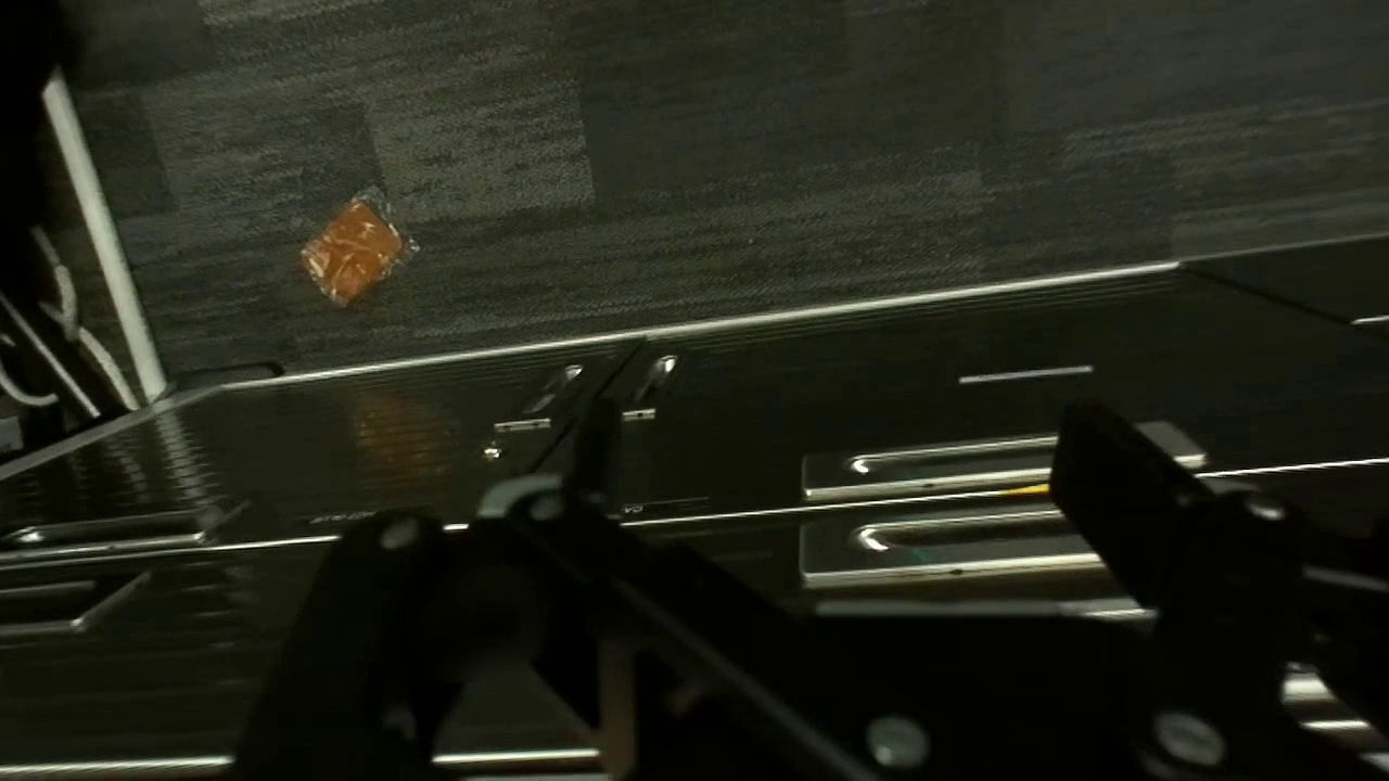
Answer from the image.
the orange packet, width
Answer in mm. Answer: 103
Camera distance of the orange packet, in mm? Answer: 1071
